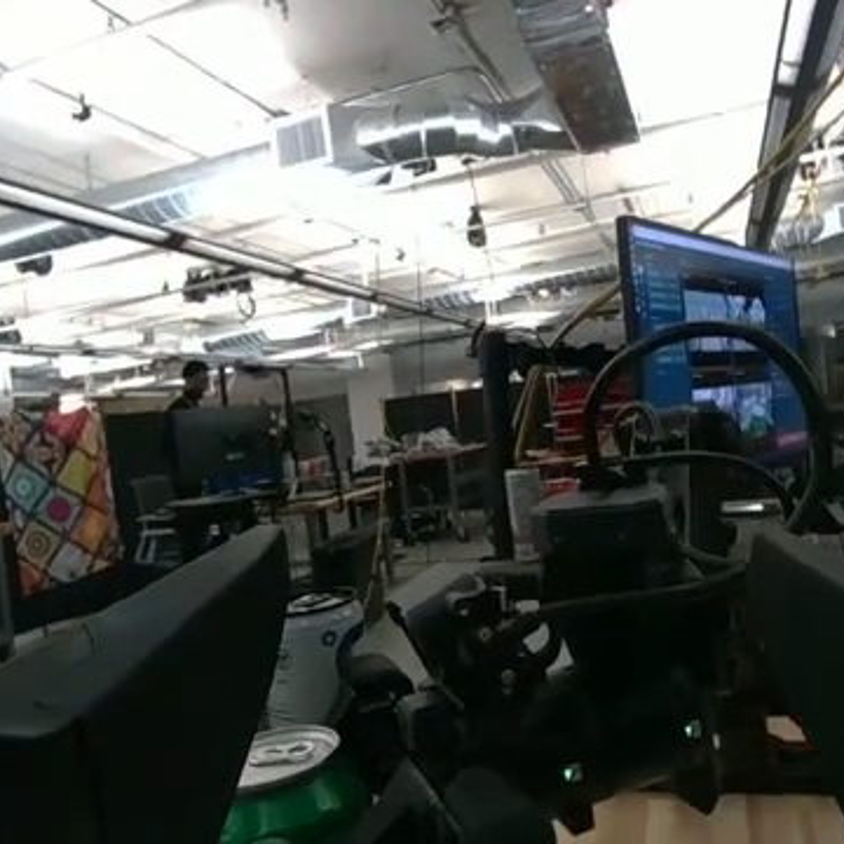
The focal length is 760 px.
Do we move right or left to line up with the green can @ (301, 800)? Left for the green can @ (301, 800).
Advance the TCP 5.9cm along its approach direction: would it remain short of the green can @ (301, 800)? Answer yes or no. yes
